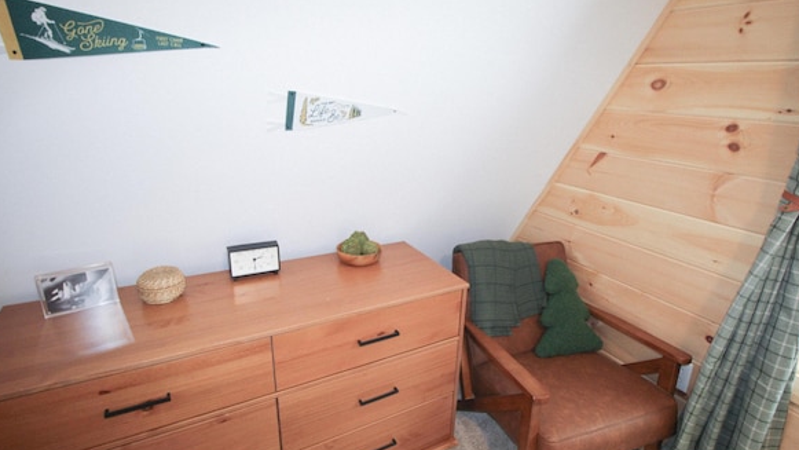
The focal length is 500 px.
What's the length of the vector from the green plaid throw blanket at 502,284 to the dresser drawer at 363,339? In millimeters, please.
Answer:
~740 millimeters
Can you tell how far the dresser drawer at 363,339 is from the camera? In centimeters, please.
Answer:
~156 centimeters
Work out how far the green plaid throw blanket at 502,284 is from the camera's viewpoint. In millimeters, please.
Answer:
~2049 millimeters
